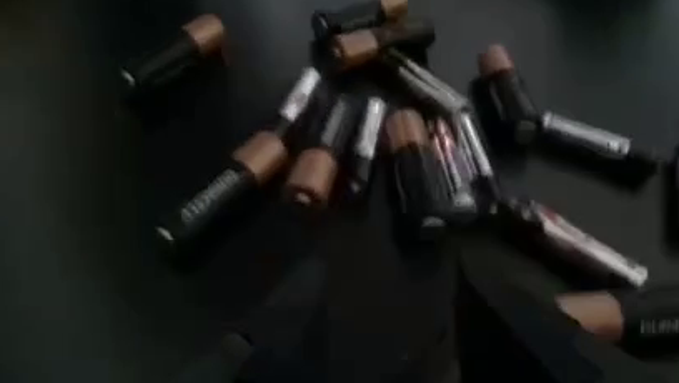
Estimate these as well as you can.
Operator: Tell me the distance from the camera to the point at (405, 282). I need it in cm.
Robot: approx. 15.6 cm
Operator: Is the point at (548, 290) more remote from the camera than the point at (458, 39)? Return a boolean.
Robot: false
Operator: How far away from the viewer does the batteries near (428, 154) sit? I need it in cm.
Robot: approx. 17.9 cm
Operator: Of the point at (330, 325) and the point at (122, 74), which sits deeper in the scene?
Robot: the point at (122, 74)
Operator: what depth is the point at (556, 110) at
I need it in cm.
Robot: approx. 22.3 cm
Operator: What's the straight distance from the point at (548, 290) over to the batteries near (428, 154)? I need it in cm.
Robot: approx. 5.5 cm
